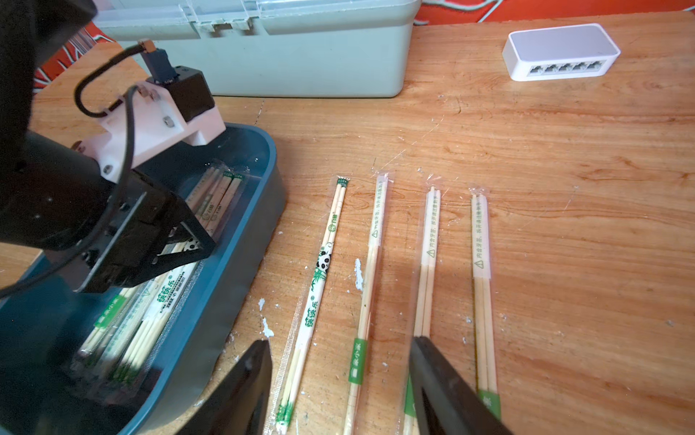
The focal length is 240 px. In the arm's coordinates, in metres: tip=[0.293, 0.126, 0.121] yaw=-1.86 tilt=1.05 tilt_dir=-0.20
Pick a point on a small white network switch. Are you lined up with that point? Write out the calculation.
Small white network switch: pixel (570, 52)
Where the gripper would land if lowered straight down: (361, 367)
Gap right in the picture ≈ 0.264 m
Gap up in the picture ≈ 0.300 m
Picture right, in the arm's axes = (cos(yaw), sin(yaw)) = (cos(-1.86), sin(-1.86)) = (-0.285, -0.958)
Picture up, in the arm's axes = (-sin(yaw), cos(yaw)) = (0.958, -0.285)
Move = gap right · picture right + gap up · picture up = 0.264 · (-0.285, -0.958) + 0.300 · (0.958, -0.285) = (0.212, -0.338) m
Target = tip + move = (0.293, 0.126) + (0.212, -0.338) = (0.505, -0.212) m
Length of the move = √(0.212² + (-0.338)²) = 0.399 m
Lined up (within 0.02 m)? 0.399 ≥ 0.02, so no
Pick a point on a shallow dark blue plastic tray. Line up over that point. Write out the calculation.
Shallow dark blue plastic tray: pixel (51, 304)
Where the gripper would land if lowered straight down: (361, 367)
Gap right in the picture ≈ -0.258 m
Gap up in the picture ≈ 0.039 m
Picture right, in the arm's axes = (cos(yaw), sin(yaw)) = (cos(-1.86), sin(-1.86)) = (-0.285, -0.958)
Picture up, in the arm's axes = (-sin(yaw), cos(yaw)) = (0.958, -0.285)
Move = gap right · picture right + gap up · picture up = -0.258 · (-0.285, -0.958) + 0.039 · (0.958, -0.285) = (0.111, 0.236) m
Target = tip + move = (0.293, 0.126) + (0.111, 0.236) = (0.404, 0.362) m
Length of the move = √(0.111² + 0.236²) = 0.261 m
Already lined up (within 0.02 m)? 0.261 ≥ 0.02, so no
